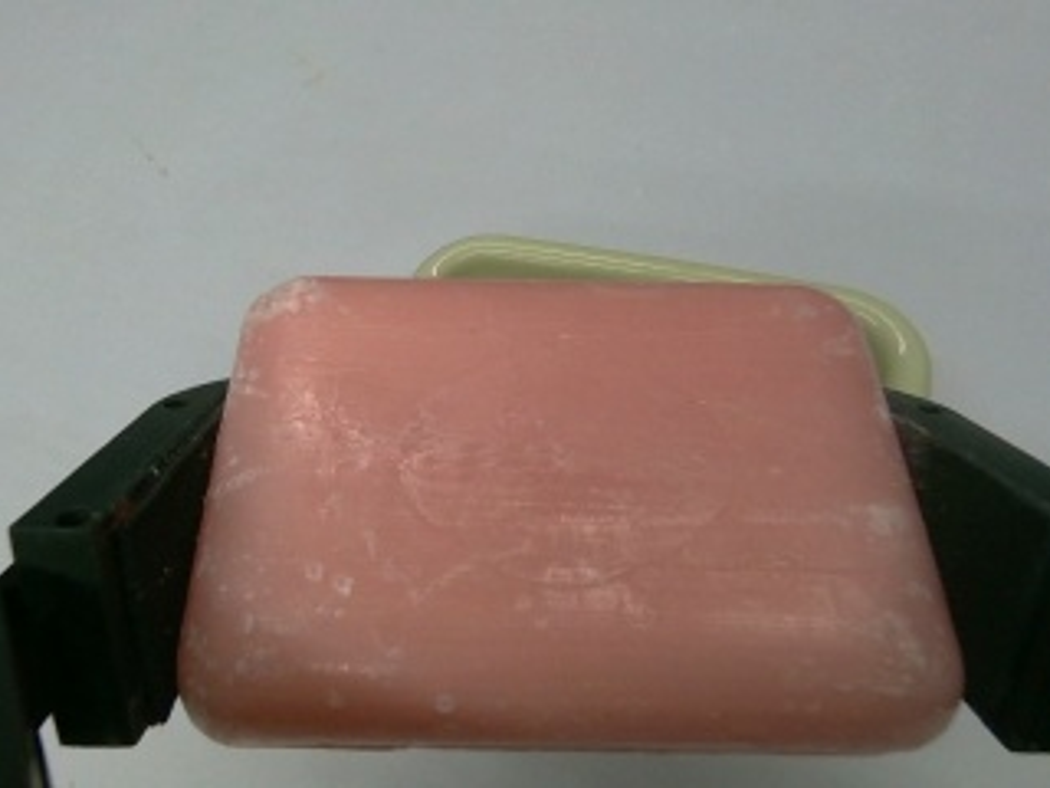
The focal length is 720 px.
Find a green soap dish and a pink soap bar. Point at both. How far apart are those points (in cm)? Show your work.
Green soap dish: at (483, 254), depth ≈ 18.7 cm
Pink soap bar: at (566, 536), depth ≈ 6.7 cm
Gap across the image ≈ 5.0 cm
Depth gap = 18.7 - 6.7 = 12.0 cm
Total distance = √(gap across the image² + depth gap²) = √(5.0² + 12.0²) = 13.0 cm
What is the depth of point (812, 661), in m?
0.06
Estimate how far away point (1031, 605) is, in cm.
6.6
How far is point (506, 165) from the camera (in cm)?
24.6
